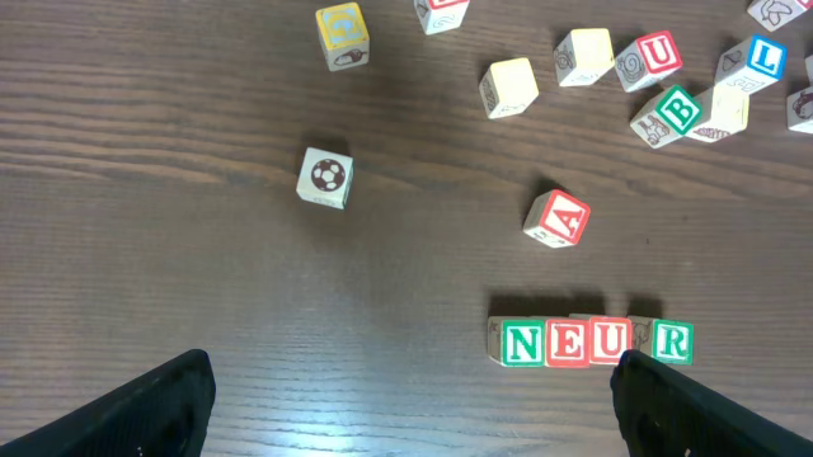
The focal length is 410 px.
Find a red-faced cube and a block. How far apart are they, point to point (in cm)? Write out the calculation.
Red-faced cube: at (565, 330), depth ≈ 27.1 cm
Block: at (339, 19), depth ≈ 27.7 cm
Offset in the image plane ≈ 25.7 cm
Depth offset = 27.7 - 27.1 = 0.6 cm
Distance = sqrt(offset in the image plane^2 + depth offset^2) = sqrt(25.7^2 + 0.6^2) = 25.7 cm
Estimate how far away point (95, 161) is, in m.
0.28
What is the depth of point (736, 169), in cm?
33.5
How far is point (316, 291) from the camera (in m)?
0.28
